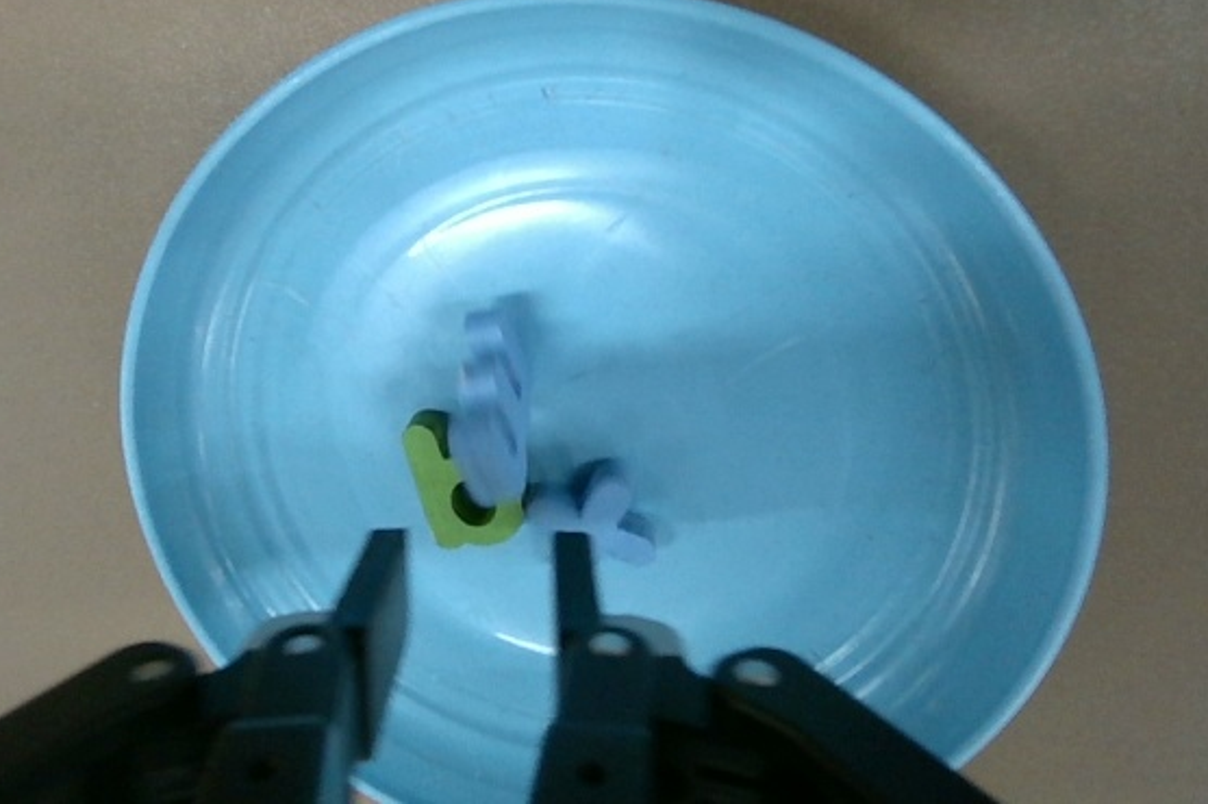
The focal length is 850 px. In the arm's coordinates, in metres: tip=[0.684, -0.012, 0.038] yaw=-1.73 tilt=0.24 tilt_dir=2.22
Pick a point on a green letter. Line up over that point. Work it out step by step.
Green letter: at (457, 496)
Spot straight below the gripper: (504, 531)
Error right in the picture: about -0.012 m
Error up in the picture: about 0.006 m
Picture right, in the arm's axes = (cos(yaw), sin(yaw)) = (cos(-1.73), sin(-1.73)) = (-0.159, -0.987)
Picture up, in the arm's axes = (-sin(yaw), cos(yaw)) = (0.987, -0.159)
Move = error right * picture right + error up * picture up = -0.012 * (-0.159, -0.987) + 0.006 * (0.987, -0.159) = (0.008, 0.011) m
Goal = tip + move = (0.684, -0.012) + (0.008, 0.011) = (0.692, -0.001) m
Distance to move = sqrt(0.008^2 + 0.011^2) = 0.014 m
Lined up to begin with (within 0.02 m)? 0.014 < 0.02, so yes
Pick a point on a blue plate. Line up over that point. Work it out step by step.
Blue plate: at (804, 196)
Spot straight below the gripper: (504, 531)
Error right in the picture: about 0.062 m
Error up in the picture: about 0.077 m
Picture right, in the arm's axes = (cos(yaw), sin(yaw)) = (cos(-1.73), sin(-1.73)) = (-0.159, -0.987)
Picture up, in the arm's axes = (-sin(yaw), cos(yaw)) = (0.987, -0.159)
Move = error right * picture right + error up * picture up = 0.062 * (-0.159, -0.987) + 0.077 * (0.987, -0.159) = (0.066, -0.073) m
Goal = tip + move = (0.684, -0.012) + (0.066, -0.073) = (0.750, -0.085) m
Distance to move = sqrt(0.066^2 + (-0.073)^2) = 0.098 m
Lined up to begin with (within 0.02 m)? 0.098 >= 0.02, so no
